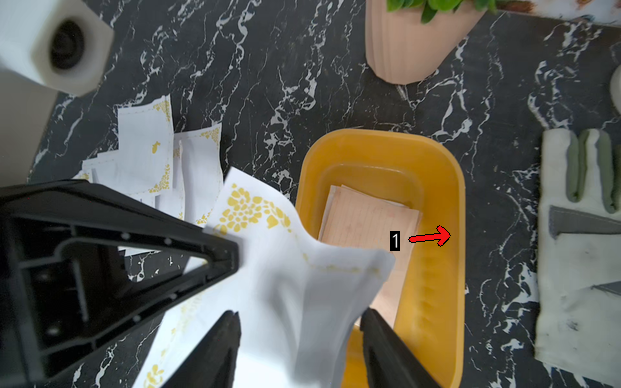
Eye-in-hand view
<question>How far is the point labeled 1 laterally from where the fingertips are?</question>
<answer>148 millimeters to the right</answer>
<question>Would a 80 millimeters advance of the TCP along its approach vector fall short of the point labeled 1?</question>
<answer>yes</answer>
